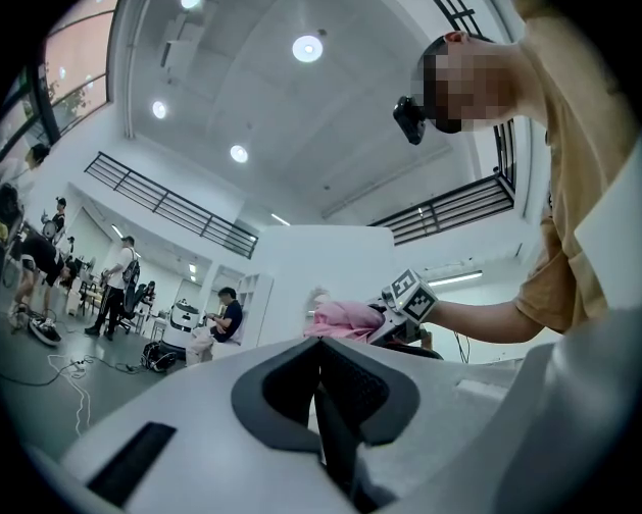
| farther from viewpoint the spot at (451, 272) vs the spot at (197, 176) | spot at (197, 176) |
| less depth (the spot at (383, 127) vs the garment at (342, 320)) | garment at (342, 320) |
